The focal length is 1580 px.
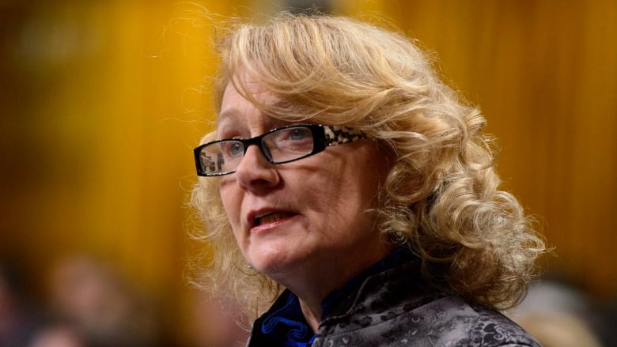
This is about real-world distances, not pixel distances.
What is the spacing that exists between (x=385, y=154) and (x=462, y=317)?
1.30 ft

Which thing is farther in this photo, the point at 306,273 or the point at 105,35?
the point at 105,35

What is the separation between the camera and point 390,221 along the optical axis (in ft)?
8.76

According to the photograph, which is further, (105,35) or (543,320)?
(105,35)

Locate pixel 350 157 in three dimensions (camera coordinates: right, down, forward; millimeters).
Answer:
(71, -27, 2654)

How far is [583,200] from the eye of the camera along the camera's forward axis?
18.4 feet

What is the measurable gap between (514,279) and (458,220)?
7.5 inches

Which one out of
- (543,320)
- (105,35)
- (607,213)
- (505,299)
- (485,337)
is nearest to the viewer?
(485,337)

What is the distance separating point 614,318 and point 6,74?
3.04m

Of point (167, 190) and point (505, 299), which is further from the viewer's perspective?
point (167, 190)

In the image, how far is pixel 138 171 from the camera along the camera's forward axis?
6551 mm

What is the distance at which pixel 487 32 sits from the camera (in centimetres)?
582

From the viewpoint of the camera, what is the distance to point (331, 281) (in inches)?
106

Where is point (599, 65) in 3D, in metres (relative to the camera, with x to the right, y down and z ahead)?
(1.03, -0.38, 5.60)

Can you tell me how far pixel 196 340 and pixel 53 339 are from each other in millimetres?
531

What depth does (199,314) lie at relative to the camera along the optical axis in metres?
5.82

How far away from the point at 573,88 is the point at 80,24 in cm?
223

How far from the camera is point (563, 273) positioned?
5406 mm

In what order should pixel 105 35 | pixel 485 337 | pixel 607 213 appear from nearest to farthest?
pixel 485 337, pixel 607 213, pixel 105 35

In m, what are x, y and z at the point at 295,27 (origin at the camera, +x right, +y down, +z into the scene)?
(-0.02, -0.26, 2.84)

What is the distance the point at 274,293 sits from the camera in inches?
139

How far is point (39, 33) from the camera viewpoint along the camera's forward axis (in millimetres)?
6836

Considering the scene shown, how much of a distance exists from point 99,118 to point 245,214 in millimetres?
4128
